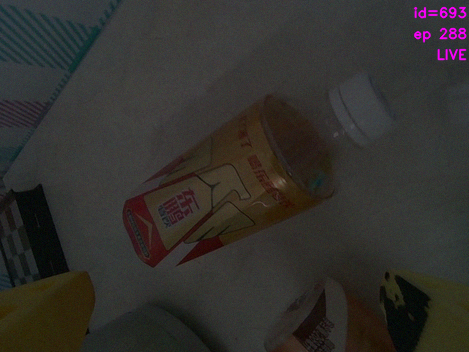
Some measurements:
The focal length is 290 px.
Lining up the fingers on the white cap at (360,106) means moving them 2.1 inches right and 1.8 inches up.
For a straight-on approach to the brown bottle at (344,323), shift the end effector 2.1 inches right and 2.1 inches down.
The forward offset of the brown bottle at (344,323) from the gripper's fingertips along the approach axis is 1.0 inches.
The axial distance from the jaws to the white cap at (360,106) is 2.1 inches.
